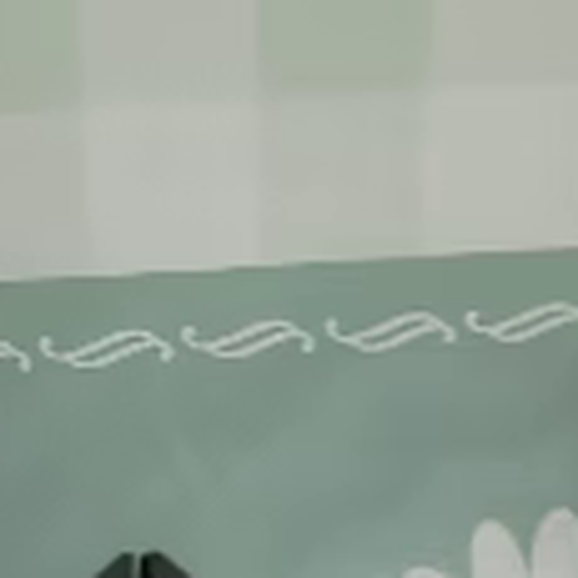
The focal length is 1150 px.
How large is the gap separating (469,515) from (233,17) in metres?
0.155

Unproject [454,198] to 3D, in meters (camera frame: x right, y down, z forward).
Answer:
(0.042, -0.023, 0.310)

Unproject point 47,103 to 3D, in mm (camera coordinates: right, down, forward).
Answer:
(-59, -46, 283)

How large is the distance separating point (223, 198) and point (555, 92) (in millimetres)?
87

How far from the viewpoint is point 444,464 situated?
0.331 meters

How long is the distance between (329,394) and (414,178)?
0.062 m

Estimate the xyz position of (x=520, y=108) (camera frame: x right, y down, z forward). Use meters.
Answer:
(0.058, -0.045, 0.307)

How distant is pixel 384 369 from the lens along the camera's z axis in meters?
0.320

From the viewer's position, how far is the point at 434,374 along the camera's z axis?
1.060 ft

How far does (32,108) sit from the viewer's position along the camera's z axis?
282 mm

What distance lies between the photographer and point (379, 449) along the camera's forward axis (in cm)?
32.6

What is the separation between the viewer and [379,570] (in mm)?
336

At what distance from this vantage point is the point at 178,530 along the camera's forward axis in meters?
0.321

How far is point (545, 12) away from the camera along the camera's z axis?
11.85 inches

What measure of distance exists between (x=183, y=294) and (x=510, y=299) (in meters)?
0.088

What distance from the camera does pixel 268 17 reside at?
0.288 m

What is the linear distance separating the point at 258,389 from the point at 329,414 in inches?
0.84

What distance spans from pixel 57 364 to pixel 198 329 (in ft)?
0.127
